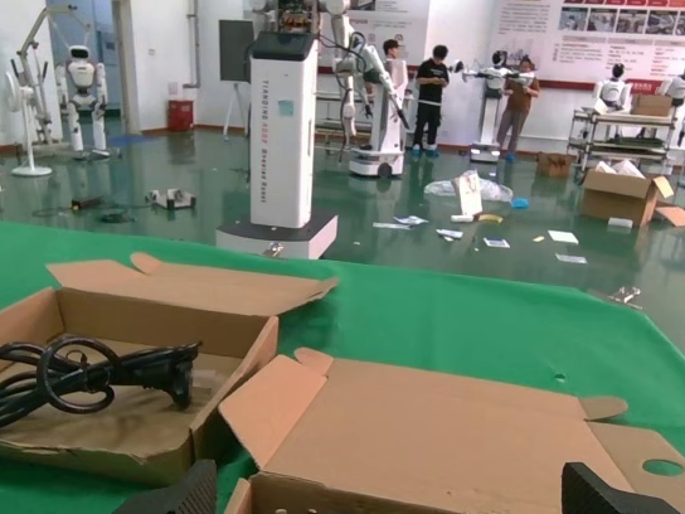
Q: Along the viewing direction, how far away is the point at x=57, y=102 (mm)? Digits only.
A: 5990
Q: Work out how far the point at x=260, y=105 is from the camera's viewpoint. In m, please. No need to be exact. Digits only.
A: 2.42
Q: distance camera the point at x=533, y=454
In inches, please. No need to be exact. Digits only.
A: 13
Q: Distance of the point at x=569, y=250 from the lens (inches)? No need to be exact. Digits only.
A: 143
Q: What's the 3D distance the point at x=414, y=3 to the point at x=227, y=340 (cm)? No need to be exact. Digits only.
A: 707
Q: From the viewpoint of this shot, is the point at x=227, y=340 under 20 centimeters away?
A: no
